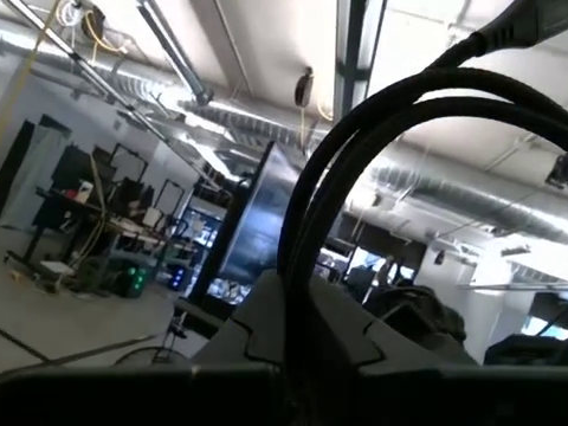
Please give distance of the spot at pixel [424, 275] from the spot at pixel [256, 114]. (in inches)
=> 122.7 in
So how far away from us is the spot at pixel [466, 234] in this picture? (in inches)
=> 198.5 in
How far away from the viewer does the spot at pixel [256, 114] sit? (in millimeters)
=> 4568 mm
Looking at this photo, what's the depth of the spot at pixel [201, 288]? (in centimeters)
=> 113.4 cm
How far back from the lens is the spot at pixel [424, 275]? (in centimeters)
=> 537.1 cm
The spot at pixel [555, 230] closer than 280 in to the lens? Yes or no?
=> Yes
